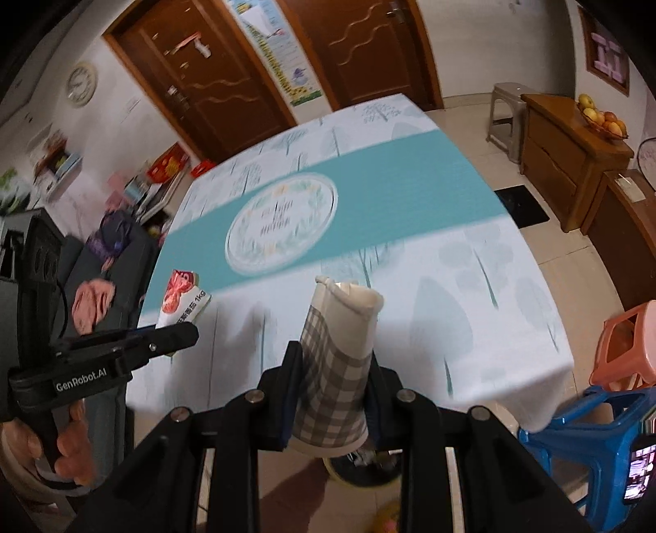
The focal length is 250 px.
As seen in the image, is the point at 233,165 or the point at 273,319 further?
the point at 233,165

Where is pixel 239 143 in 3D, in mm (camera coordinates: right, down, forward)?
(-819, -1269, 1947)

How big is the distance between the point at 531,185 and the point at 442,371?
54.49 inches

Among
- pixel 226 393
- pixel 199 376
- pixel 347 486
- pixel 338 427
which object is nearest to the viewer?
pixel 338 427

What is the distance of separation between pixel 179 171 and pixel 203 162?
225 mm

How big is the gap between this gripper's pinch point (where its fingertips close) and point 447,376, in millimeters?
123

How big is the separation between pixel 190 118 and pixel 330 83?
4.064ft

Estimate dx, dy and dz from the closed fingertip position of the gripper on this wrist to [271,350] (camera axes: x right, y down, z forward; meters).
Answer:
(-0.065, 0.039, 0.137)

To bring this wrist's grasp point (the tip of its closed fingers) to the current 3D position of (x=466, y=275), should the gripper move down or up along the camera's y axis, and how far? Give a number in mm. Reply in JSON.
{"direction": "up", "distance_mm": 43}

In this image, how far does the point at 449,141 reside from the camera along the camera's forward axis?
33.1cm

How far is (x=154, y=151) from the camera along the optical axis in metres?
1.623

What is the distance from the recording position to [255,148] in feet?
1.926

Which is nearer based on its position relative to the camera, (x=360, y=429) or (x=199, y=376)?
(x=360, y=429)

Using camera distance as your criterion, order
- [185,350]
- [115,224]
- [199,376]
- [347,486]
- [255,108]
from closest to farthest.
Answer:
1. [199,376]
2. [185,350]
3. [347,486]
4. [115,224]
5. [255,108]

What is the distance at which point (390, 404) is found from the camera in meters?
0.076

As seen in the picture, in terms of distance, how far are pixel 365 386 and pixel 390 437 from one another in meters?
0.027

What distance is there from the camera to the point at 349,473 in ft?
1.778

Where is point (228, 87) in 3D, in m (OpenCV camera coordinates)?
(-0.817, -1.589, 1.469)

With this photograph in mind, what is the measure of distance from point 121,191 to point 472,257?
9.183 ft

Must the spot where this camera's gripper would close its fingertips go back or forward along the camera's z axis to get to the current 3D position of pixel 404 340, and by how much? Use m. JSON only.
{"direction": "forward", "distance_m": 0.089}

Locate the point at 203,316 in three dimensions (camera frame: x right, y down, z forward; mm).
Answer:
(-185, 50, 337)

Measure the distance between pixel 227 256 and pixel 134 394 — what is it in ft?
1.045

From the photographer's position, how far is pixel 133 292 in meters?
1.327

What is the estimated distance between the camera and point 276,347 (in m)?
0.265

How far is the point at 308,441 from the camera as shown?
9.9 centimetres

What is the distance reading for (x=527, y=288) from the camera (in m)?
0.188
